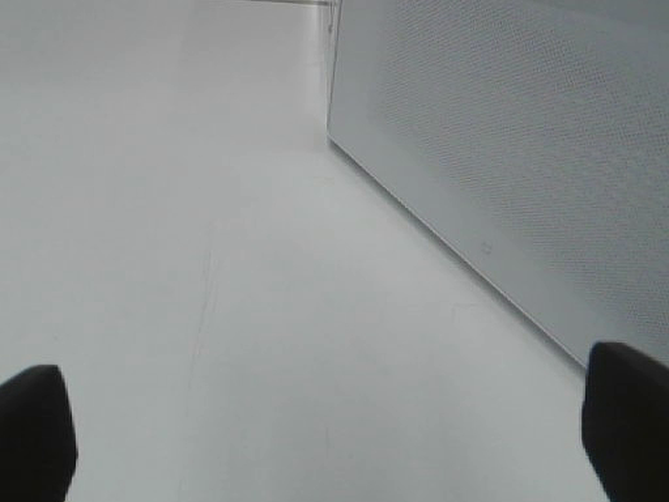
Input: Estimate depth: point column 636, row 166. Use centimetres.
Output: 31.5
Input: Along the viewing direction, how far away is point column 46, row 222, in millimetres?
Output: 464
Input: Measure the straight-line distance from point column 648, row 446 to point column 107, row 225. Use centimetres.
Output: 42.5
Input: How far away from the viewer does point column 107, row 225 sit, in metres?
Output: 0.466
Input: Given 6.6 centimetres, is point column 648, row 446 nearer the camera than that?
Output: No.
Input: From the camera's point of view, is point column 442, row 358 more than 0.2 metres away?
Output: Yes.
